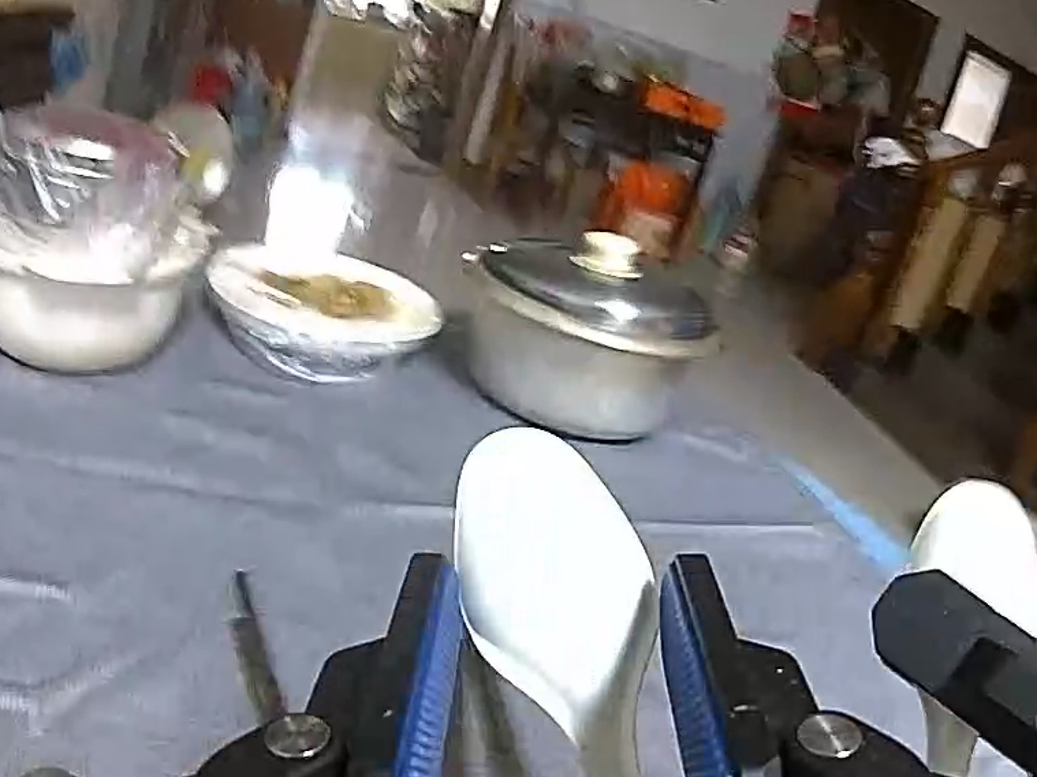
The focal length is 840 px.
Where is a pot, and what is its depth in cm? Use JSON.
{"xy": [585, 342], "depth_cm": 59.6}
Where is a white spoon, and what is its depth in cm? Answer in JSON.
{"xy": [554, 570], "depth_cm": 12.1}
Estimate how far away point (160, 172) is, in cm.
48.1
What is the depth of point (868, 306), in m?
3.30
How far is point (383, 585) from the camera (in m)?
0.41
